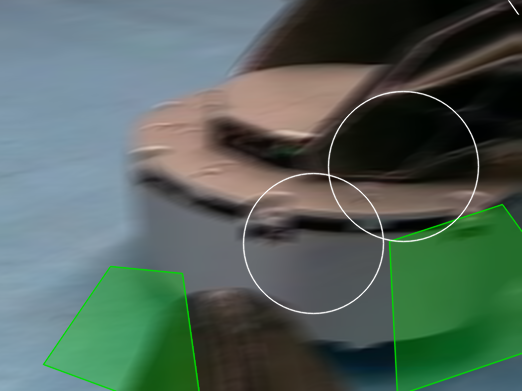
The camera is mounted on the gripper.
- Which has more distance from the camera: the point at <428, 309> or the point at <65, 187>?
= point at <65, 187>
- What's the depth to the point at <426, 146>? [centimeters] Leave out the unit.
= 12.7
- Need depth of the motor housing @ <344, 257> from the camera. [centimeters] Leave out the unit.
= 12.4
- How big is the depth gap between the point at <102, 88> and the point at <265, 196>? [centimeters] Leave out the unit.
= 20.5
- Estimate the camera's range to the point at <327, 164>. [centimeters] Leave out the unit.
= 13.0
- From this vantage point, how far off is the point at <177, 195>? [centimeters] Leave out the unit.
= 13.7
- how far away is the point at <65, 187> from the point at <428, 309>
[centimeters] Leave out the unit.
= 13.3
